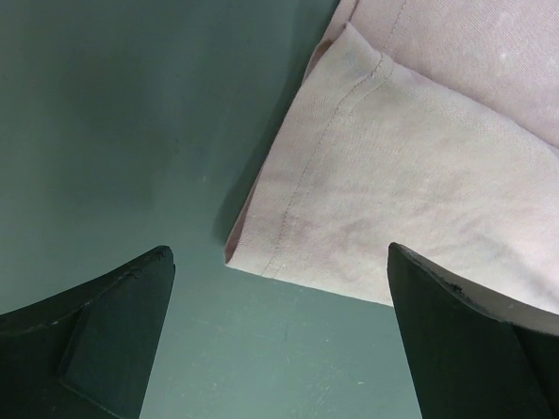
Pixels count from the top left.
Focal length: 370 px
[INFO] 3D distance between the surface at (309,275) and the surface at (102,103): 12.3 cm
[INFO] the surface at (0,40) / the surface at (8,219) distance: 7.3 cm
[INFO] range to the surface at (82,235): 16.7 cm
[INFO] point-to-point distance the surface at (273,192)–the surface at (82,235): 9.0 cm
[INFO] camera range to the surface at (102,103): 14.8 cm
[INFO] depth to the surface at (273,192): 17.5 cm
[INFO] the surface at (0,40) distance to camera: 13.2 cm
